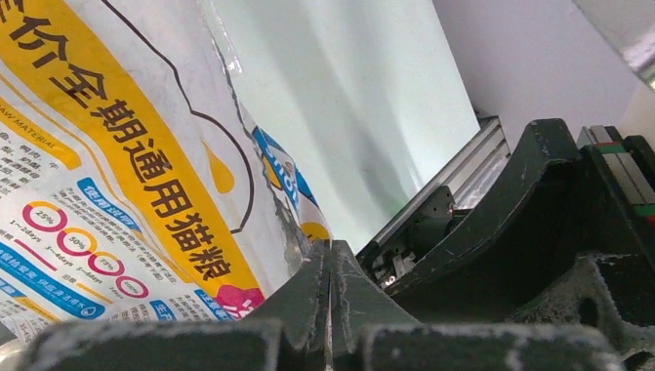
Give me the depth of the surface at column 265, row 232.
Roughly 0.160 m

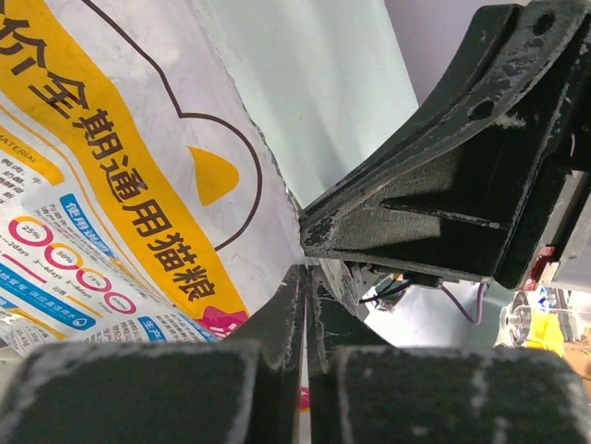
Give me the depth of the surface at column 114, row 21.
Roughly 0.126 m

